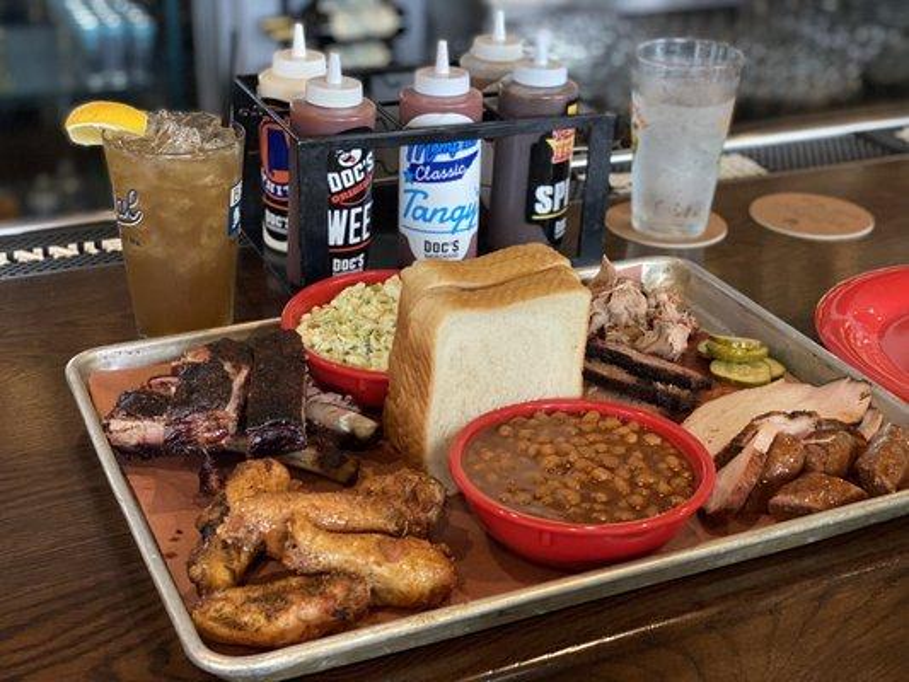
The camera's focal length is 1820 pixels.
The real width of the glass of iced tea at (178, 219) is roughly 0.3 feet.
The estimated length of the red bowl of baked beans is 0.5 feet.
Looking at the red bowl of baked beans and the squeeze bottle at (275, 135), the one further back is the squeeze bottle.
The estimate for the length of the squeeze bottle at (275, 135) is 0.5 feet.
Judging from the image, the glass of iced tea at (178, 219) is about 0.5 feet long.
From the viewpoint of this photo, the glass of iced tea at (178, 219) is 4.0 feet away.
